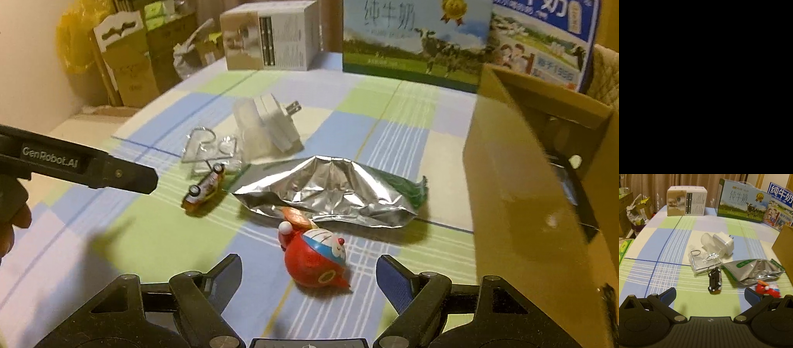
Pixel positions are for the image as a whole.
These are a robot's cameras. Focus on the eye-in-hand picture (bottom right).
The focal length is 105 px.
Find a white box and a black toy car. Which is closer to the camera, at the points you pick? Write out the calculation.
White box: at (686, 201), depth ~ 40.2 cm
Black toy car: at (715, 280), depth ~ 23.1 cm
Depths: 23.1 < 40.2
Answer: black toy car
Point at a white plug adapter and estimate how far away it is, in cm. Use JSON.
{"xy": [725, 244], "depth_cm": 27.0}
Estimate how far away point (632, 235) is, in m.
0.826
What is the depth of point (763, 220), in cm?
56.4
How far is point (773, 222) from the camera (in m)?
0.535
